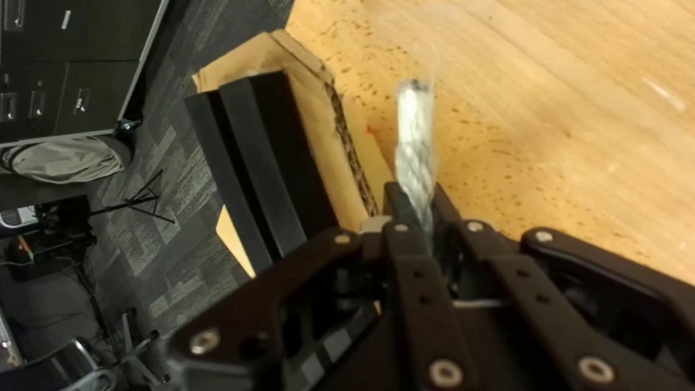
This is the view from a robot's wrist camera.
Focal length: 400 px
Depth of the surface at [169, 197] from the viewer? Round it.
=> approx. 216 centimetres
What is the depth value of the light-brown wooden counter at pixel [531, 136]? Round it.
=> approx. 20 centimetres
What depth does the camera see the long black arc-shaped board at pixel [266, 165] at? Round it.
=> approx. 17 centimetres
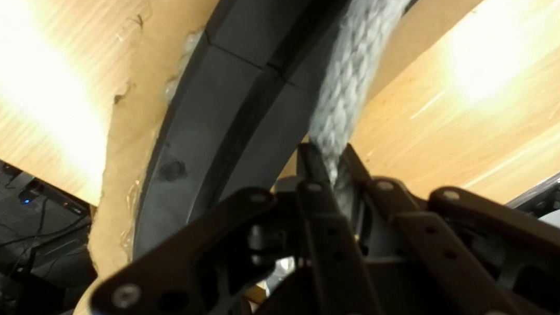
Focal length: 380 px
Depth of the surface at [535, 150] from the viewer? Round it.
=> approx. 36 centimetres
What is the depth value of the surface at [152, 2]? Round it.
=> approx. 20 centimetres
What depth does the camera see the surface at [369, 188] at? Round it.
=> approx. 14 centimetres
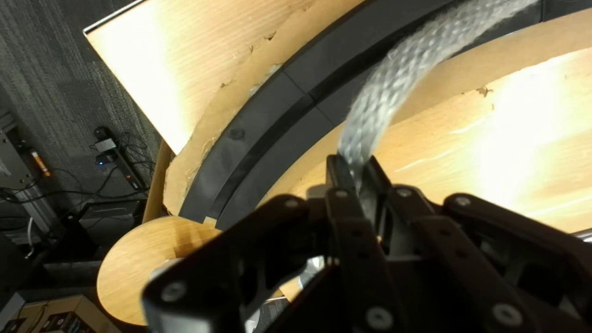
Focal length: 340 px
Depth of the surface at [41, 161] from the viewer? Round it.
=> approx. 154 centimetres
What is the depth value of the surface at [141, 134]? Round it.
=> approx. 146 centimetres
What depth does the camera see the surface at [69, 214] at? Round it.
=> approx. 168 centimetres
